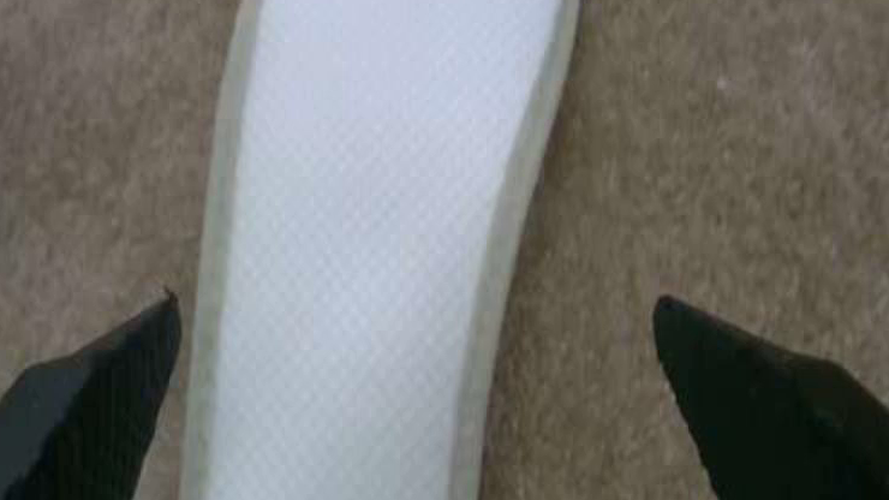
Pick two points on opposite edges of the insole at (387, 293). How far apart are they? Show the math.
Real span ≈ 9.3 cm
Edge pixels: (199, 257), (502, 315)
Span in pixels = √((502 − 199)² + (315 − 257)²) = 309 px
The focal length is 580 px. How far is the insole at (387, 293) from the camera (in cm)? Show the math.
Depth = focal length × real span / span in pixels = 580 × 9.3 / 309 = 17.5 cm
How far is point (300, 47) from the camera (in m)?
0.18
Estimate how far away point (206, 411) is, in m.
0.17
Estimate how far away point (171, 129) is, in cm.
26.6
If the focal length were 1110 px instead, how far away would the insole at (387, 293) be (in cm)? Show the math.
Depth = focal length × real span / span in pixels = 1110 × 9.3 / 309 = 33.4 cm
